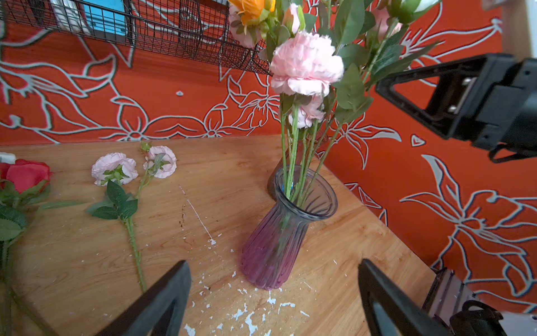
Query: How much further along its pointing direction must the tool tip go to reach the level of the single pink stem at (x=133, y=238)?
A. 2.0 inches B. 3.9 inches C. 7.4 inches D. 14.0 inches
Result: C
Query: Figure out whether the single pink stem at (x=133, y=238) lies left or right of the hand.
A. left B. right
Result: A
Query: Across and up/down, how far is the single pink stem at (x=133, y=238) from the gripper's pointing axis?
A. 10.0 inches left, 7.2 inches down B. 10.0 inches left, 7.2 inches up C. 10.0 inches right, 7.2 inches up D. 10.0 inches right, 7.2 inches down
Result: A
